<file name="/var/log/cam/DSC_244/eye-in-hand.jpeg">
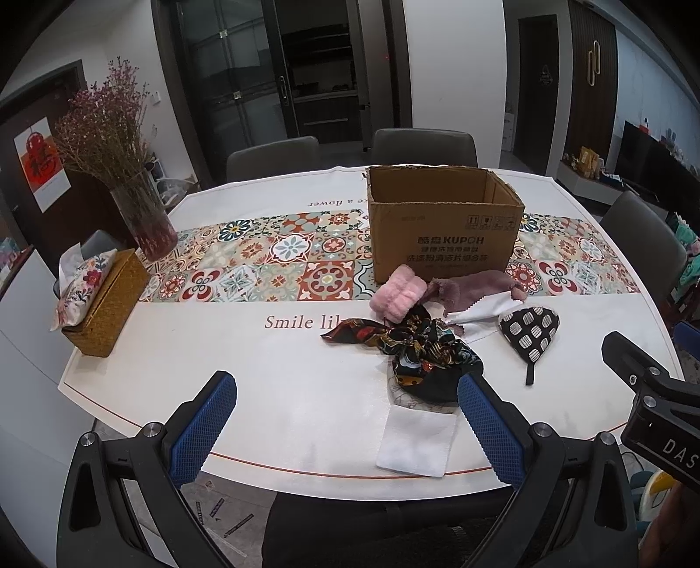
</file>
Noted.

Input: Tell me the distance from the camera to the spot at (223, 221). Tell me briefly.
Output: It's 696 mm away.
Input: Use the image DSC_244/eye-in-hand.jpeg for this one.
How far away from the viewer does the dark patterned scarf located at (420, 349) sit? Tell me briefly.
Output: Estimated at 300 mm.
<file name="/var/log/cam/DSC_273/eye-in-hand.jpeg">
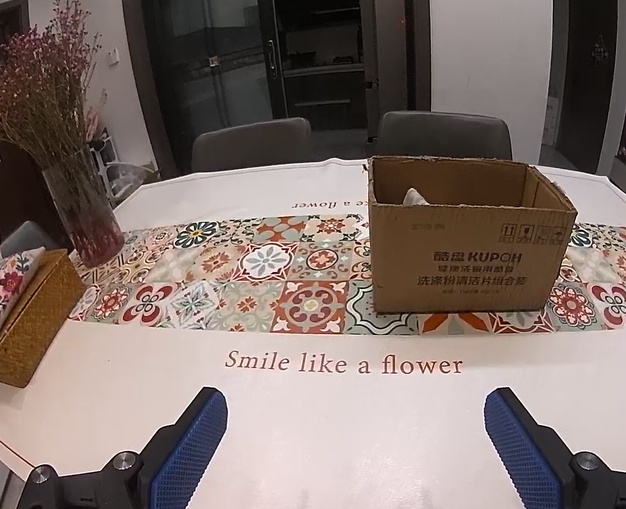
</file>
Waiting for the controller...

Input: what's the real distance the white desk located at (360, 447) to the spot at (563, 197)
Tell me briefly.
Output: I get 363 mm.
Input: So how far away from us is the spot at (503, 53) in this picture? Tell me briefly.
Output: Approximately 1208 mm.
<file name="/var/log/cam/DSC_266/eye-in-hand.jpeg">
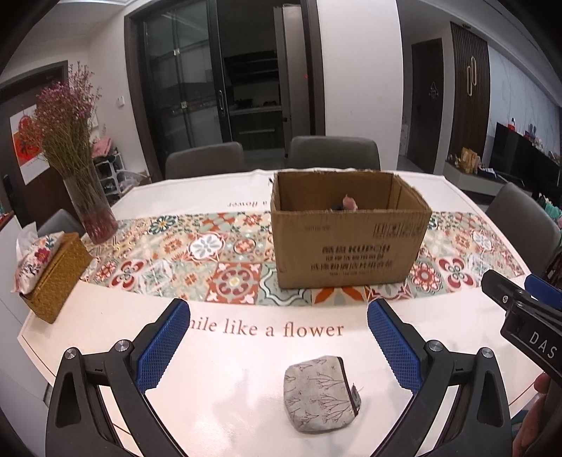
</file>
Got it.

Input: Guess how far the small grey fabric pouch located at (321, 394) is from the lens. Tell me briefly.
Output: Roughly 214 mm from the viewpoint.
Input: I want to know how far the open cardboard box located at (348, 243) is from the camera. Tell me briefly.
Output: That's 291 mm.
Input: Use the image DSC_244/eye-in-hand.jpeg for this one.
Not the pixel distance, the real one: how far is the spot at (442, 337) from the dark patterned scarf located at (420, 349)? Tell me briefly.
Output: 39 mm or so.
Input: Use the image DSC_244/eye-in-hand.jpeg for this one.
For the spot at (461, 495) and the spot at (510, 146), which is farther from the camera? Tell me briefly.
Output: It would be the spot at (510, 146).
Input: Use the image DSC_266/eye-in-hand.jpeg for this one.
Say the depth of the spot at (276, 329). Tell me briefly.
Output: It's about 308 mm away.
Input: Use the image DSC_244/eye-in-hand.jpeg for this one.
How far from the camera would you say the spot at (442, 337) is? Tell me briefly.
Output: It's about 318 mm away.
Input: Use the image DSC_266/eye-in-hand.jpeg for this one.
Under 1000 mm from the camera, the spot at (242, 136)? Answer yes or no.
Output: no
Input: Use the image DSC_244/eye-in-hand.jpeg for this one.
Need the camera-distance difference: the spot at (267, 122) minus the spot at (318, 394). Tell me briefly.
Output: That's about 1183 mm.
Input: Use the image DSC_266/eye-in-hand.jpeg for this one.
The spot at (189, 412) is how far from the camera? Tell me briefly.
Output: Roughly 203 mm.
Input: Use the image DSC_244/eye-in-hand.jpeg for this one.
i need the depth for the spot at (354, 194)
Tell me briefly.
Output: It's 694 mm away.
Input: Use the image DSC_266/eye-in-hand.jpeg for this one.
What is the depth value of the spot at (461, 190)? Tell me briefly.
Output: I'd say 1810 mm.
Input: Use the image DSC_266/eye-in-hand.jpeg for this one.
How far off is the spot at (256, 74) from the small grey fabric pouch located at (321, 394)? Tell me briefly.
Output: approx 3952 mm
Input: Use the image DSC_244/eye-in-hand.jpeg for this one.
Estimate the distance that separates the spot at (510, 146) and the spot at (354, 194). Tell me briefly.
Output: About 3698 mm apart.
